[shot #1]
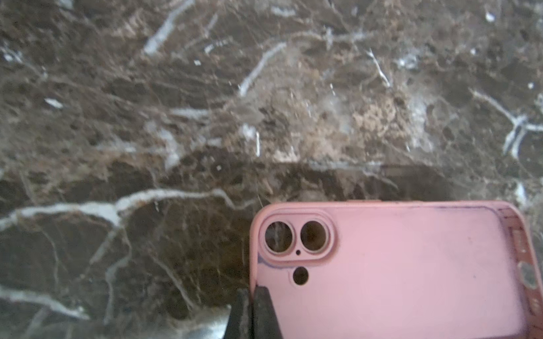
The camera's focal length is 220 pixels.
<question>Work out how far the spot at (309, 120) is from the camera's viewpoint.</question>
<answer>~13.6cm</answer>
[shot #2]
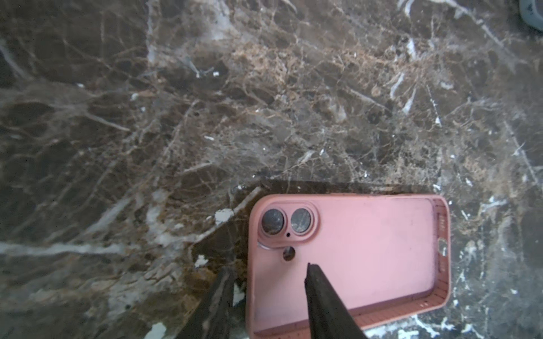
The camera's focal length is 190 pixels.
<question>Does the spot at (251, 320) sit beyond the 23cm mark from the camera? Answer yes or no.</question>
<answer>no</answer>
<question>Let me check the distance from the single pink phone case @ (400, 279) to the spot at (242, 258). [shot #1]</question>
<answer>~8.0cm</answer>
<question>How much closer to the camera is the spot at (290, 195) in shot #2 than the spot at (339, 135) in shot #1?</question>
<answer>3.5cm</answer>
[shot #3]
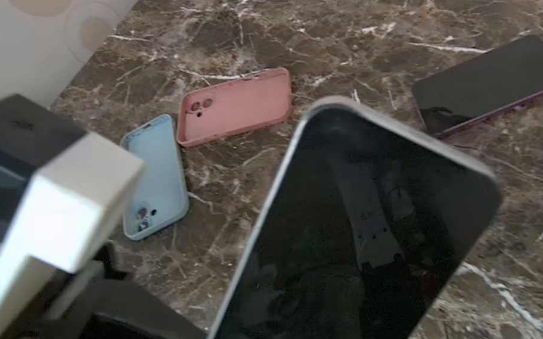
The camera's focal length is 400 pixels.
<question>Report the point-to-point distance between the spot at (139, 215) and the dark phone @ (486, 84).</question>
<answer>~41.1cm</answer>
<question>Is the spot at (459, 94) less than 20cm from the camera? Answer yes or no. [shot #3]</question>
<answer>no</answer>
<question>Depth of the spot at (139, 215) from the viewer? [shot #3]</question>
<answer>~51.0cm</answer>
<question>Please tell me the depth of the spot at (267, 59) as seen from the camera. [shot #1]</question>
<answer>~13.2cm</answer>
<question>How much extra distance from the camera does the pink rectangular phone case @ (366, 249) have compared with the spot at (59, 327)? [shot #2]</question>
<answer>~4.8cm</answer>
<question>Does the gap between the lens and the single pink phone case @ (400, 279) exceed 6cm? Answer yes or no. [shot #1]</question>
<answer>yes</answer>
